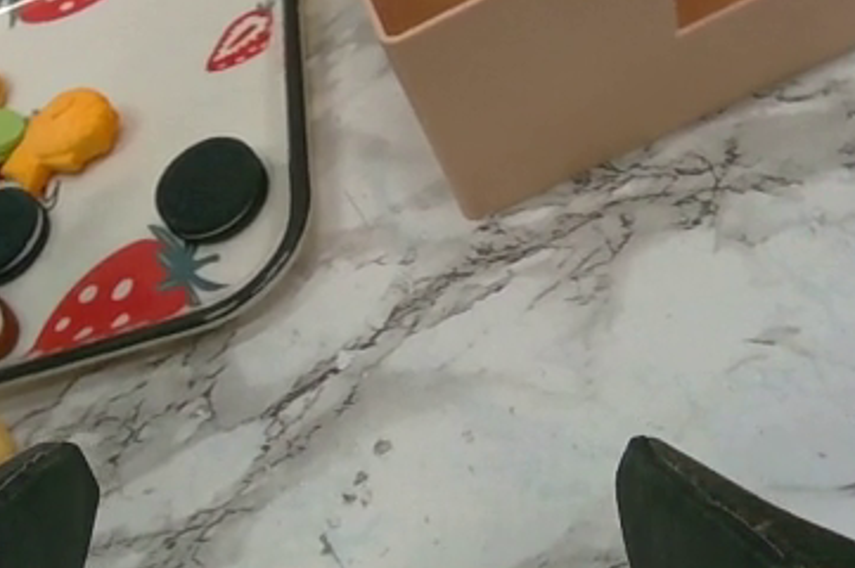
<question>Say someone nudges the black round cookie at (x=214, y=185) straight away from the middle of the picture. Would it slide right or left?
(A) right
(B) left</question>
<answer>(B) left</answer>
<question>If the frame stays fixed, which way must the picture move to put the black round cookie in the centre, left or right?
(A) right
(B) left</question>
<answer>(A) right</answer>
